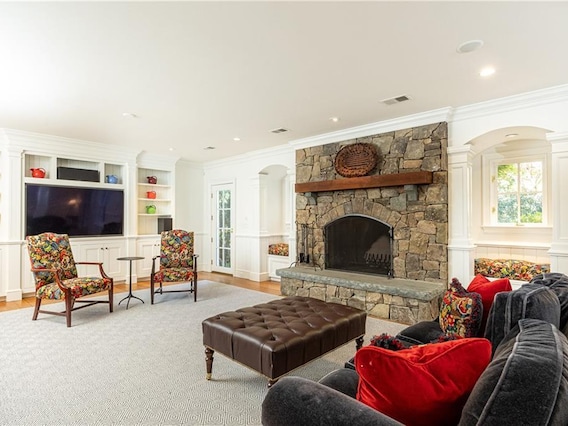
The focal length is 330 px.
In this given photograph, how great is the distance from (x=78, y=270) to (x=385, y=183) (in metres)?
5.13

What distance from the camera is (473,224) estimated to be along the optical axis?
559cm

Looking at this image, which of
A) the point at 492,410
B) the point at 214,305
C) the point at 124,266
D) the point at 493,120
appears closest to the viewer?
the point at 492,410

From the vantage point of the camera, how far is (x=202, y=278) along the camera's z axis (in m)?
6.78

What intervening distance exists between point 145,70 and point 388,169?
315 centimetres

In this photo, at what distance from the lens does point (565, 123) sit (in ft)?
11.1

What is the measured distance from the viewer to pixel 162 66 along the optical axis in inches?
114

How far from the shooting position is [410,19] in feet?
7.21

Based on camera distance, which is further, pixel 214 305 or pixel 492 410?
pixel 214 305

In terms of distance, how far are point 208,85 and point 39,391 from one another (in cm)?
288

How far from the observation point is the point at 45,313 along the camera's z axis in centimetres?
396

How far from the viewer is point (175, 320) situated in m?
3.98

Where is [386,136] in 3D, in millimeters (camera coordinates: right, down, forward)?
(1413, -1054, 4533)

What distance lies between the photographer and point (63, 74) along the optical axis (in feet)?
9.96

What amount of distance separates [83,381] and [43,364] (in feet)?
1.92

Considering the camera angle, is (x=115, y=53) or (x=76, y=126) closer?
(x=115, y=53)

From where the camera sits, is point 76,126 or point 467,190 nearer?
point 467,190

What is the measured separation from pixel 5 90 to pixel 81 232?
9.63 ft

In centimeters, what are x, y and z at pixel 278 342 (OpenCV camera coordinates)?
(-3, 83, 211)

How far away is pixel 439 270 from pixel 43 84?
15.7 ft

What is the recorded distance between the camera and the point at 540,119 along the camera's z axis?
3501 millimetres

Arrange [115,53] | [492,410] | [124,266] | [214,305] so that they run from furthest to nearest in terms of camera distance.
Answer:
[124,266] → [214,305] → [115,53] → [492,410]

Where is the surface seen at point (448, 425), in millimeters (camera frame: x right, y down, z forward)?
(497, 642, 992)
